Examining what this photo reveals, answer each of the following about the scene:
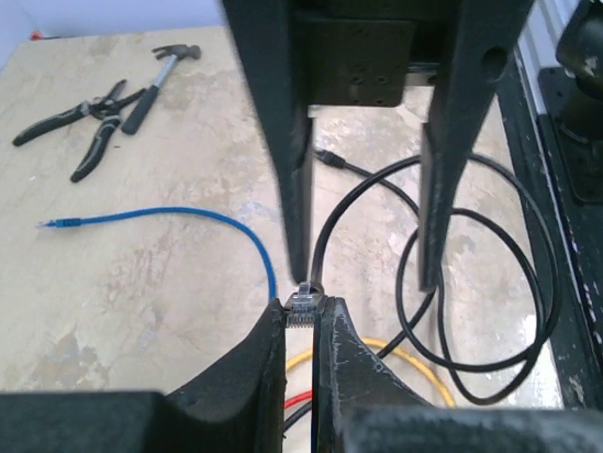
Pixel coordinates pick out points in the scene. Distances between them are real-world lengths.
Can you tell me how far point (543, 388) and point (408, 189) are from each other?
0.23 metres

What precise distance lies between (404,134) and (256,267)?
0.747 ft

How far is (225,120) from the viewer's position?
0.59 metres

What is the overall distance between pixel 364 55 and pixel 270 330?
10.4 centimetres

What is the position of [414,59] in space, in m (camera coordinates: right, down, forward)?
(0.041, -0.060, 0.168)

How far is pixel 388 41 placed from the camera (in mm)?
159

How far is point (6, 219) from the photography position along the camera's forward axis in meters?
0.56

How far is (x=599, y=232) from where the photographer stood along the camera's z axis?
1.380 ft

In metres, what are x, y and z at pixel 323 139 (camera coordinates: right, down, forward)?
(0.026, -0.101, 0.550)

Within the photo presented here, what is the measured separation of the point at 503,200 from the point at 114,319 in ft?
1.31

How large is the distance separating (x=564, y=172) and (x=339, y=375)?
1.528 ft

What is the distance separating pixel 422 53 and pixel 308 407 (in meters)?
0.12

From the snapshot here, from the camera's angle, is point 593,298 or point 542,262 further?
point 542,262

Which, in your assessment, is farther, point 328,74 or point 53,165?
point 53,165

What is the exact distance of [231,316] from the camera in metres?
0.44

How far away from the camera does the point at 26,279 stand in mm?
505

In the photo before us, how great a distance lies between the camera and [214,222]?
0.51 metres

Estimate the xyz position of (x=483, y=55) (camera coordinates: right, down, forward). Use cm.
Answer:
(5.3, -4.9, 13.2)

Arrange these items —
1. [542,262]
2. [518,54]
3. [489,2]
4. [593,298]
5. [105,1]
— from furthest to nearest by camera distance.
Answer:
[105,1], [518,54], [542,262], [593,298], [489,2]

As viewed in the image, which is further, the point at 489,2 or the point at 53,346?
the point at 53,346

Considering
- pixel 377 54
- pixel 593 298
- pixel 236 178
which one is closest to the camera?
pixel 377 54

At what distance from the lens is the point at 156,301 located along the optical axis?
1.524ft

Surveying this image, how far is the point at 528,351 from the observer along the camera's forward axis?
14.84 inches
